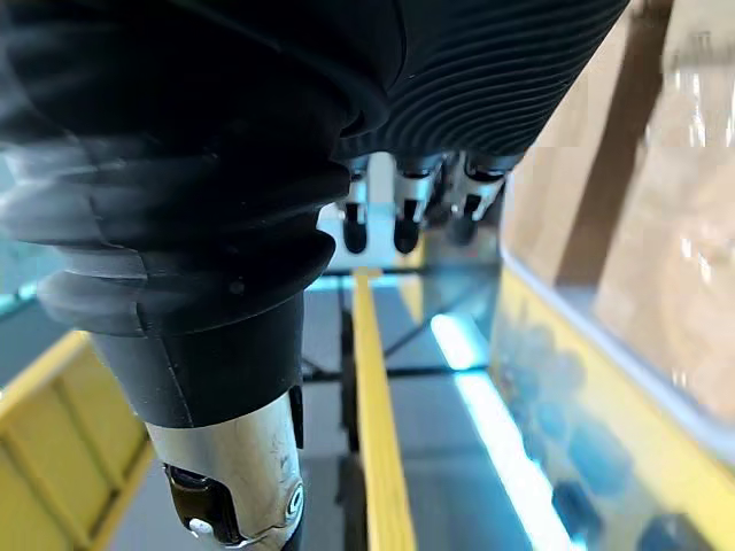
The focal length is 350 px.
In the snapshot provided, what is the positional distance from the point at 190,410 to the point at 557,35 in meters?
0.103

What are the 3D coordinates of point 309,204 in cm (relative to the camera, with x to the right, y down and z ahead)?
(-0.9, -1.5, 6.1)

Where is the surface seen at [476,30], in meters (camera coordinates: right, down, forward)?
(0.021, -0.046, 0.061)

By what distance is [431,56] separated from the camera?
0.064 m

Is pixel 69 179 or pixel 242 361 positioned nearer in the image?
pixel 69 179

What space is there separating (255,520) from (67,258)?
0.076 meters

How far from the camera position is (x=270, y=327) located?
0.073m

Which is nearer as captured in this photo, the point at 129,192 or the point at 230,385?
the point at 129,192

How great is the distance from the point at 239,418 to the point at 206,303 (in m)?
0.034

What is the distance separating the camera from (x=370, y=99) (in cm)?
6.1

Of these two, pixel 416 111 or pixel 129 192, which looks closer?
pixel 129 192

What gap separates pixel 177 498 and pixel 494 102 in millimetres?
120

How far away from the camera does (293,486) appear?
0.099m

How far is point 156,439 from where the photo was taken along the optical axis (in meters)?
0.078

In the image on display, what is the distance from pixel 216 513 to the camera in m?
0.085

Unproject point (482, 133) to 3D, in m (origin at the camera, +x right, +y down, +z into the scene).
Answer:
(0.033, -0.041, 0.091)

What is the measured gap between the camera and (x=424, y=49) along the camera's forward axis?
0.062 meters

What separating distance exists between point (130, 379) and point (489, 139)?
10.2 cm

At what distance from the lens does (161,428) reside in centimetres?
7.5

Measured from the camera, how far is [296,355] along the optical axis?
86 mm

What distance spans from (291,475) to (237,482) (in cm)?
1.7
